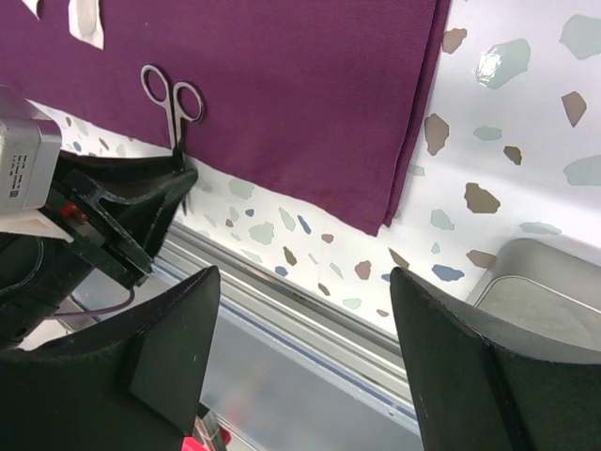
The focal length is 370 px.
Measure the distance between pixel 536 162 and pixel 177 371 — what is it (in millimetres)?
164

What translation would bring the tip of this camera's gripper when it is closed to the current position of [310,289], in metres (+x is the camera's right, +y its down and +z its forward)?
(0.003, 0.032, 0.165)

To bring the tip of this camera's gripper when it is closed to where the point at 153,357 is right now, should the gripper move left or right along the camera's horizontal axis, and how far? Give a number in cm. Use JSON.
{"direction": "left", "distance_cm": 3.5}

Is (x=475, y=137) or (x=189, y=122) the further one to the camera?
(x=189, y=122)

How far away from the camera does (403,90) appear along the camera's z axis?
171mm

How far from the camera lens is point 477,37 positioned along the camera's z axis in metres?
0.145

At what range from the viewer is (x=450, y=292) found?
0.760 ft

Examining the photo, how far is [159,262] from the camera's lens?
1.501 feet

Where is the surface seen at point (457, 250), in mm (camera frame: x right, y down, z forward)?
(85, 11, 210)

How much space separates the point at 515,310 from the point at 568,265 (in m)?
0.032

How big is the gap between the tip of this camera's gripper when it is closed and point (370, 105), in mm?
93

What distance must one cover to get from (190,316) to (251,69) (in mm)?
154

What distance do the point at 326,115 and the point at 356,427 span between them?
368mm

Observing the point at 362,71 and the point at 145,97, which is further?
the point at 145,97

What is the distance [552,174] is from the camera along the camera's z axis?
0.160 meters

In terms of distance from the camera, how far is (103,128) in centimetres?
33.1

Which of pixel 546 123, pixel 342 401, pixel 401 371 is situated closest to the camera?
pixel 546 123

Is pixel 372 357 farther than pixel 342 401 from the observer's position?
No

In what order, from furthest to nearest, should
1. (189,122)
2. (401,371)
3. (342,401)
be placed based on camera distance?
(342,401), (401,371), (189,122)

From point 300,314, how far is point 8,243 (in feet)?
0.743

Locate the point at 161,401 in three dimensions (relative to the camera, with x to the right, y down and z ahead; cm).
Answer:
(-3.6, 4.2, 9.0)

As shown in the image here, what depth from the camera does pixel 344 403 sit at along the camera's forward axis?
1.322 ft

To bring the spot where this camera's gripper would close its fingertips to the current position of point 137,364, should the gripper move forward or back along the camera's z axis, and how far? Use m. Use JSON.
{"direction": "back", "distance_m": 0.072}

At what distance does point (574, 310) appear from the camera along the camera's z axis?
16.3 centimetres

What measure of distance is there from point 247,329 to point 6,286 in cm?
26.0

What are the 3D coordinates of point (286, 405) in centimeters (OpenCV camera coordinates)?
(-2.9, 23.8, 50.3)

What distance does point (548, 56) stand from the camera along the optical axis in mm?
137
